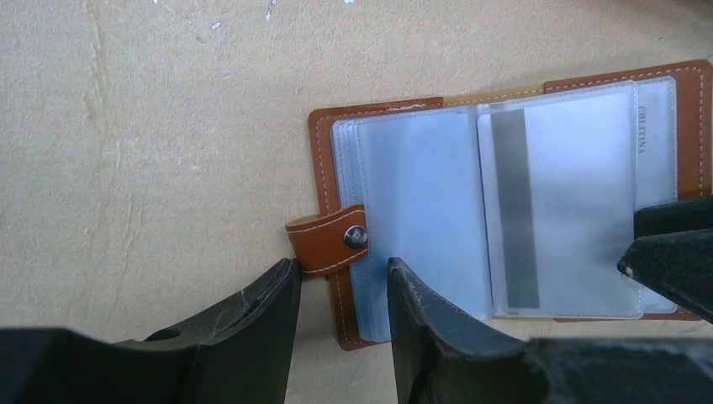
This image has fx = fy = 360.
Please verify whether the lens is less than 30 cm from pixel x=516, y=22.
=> Yes.
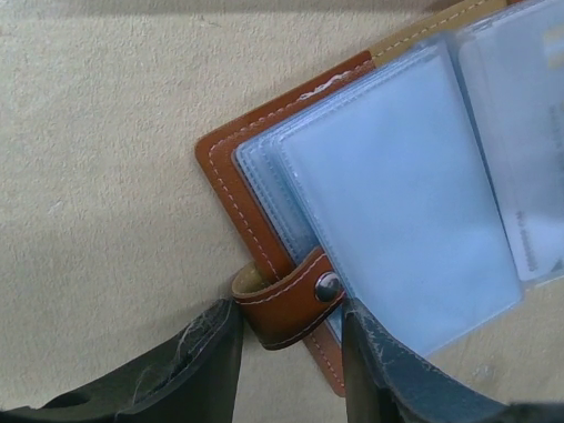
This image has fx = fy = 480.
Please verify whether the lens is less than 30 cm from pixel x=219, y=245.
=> Yes.
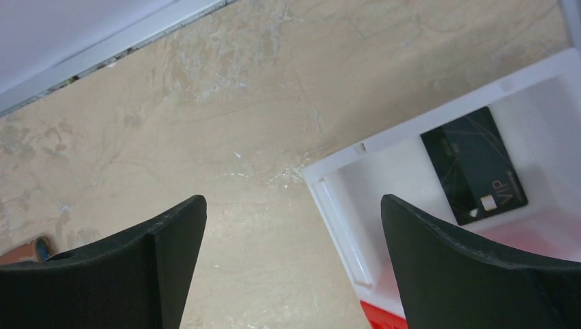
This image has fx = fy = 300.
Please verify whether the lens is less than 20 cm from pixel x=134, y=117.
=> No.
